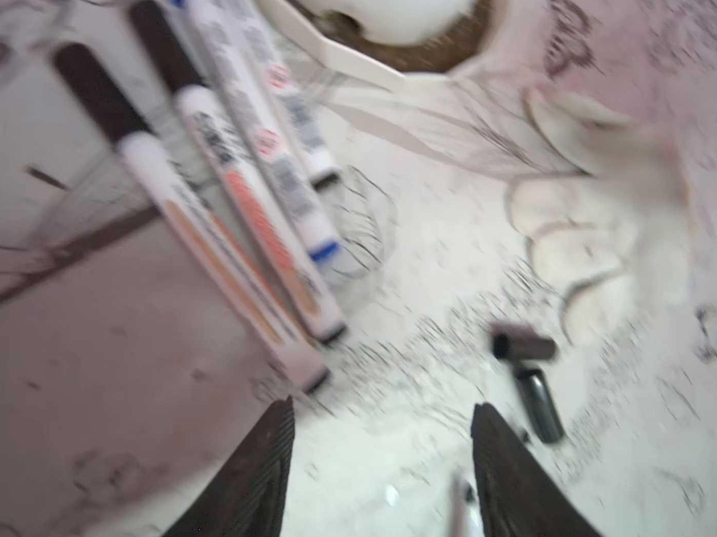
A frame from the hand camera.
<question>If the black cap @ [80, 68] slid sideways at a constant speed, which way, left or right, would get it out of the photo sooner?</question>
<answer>left</answer>
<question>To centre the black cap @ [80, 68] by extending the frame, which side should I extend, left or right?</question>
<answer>left</answer>
